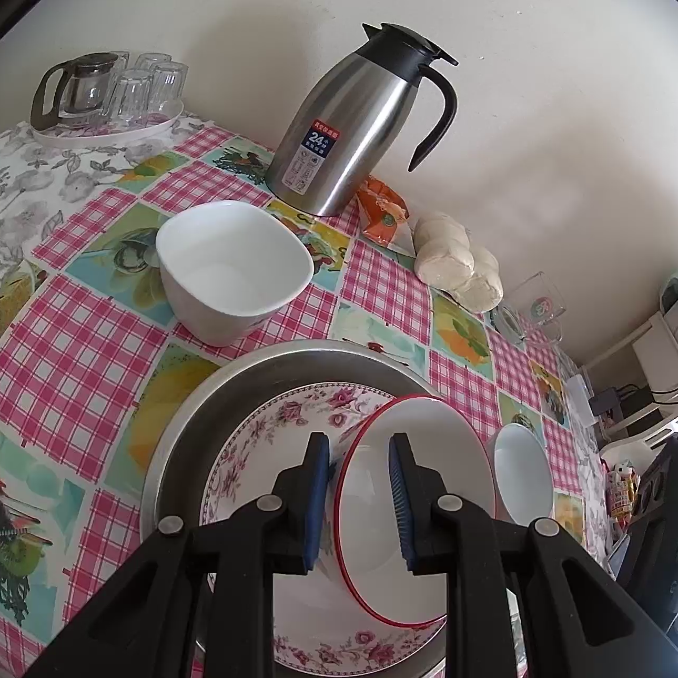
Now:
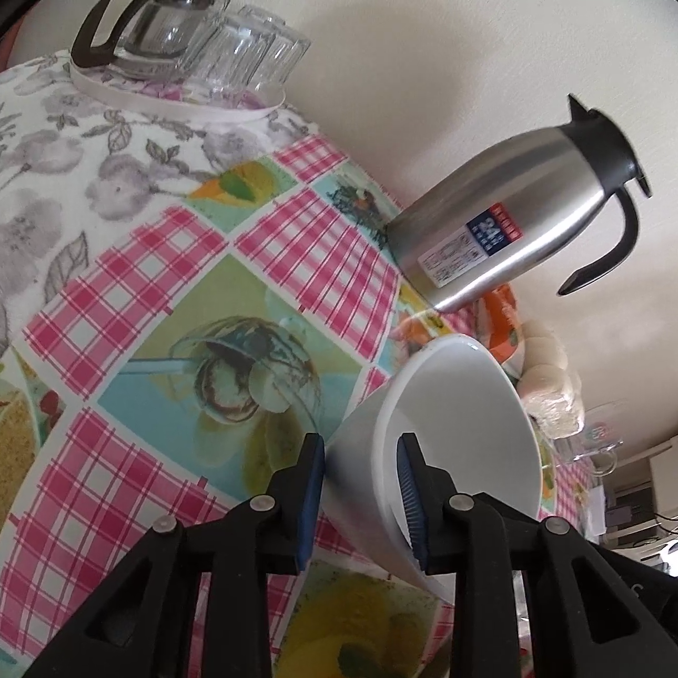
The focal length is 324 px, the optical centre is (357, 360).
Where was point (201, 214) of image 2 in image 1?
[122, 189]
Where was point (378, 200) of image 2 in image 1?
[262, 156]
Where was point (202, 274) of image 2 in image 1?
[122, 214]
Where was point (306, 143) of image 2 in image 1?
[200, 135]
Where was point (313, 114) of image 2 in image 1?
[208, 113]
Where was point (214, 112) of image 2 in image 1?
[131, 134]
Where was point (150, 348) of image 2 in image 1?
[92, 247]
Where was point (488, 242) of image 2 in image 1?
[319, 148]
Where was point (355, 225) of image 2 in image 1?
[234, 174]
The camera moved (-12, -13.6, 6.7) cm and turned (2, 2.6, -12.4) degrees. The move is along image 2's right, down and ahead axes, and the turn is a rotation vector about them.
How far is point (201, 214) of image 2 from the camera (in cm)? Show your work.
Match in image 1: (122, 189)
Lens distortion: too large to triangulate
Depth by eye ≈ 17.1 cm
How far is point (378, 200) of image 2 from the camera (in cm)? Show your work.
Match in image 1: (262, 156)
Lens distortion: too large to triangulate
Depth by eye ≈ 34.5 cm
